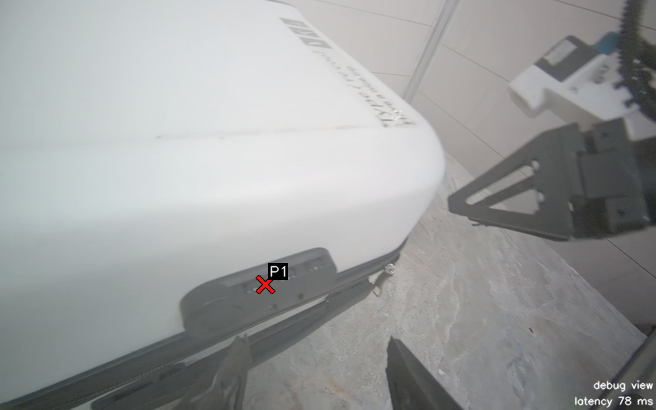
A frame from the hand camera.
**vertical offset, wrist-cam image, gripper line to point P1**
0.9 centimeters up

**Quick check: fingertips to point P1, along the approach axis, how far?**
~2.7 centimeters

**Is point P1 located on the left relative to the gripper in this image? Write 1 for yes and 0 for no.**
1

